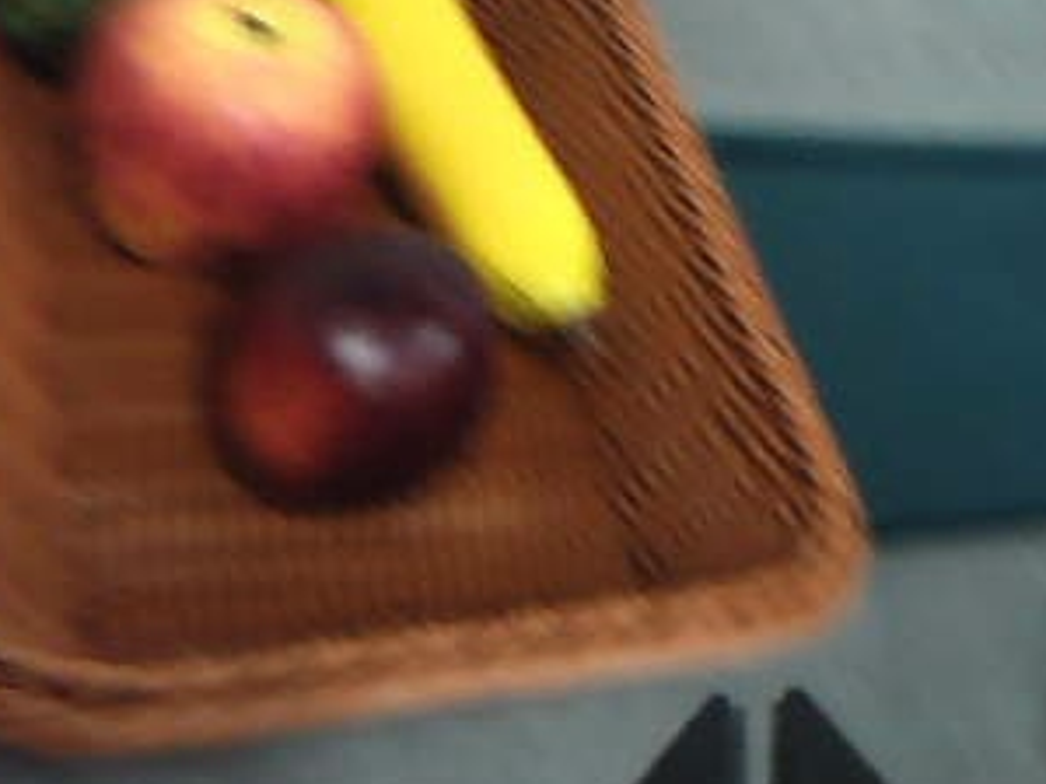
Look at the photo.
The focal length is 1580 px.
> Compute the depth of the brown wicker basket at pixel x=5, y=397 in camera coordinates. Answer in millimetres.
334 mm.
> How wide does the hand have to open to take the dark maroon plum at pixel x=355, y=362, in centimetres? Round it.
7 cm.
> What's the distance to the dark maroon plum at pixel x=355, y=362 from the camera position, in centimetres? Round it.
34 cm.
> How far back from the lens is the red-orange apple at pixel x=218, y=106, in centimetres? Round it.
36 cm.
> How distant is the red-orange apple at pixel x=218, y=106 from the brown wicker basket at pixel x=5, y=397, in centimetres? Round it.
8 cm.
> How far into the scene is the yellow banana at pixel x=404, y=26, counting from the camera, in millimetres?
424 mm.
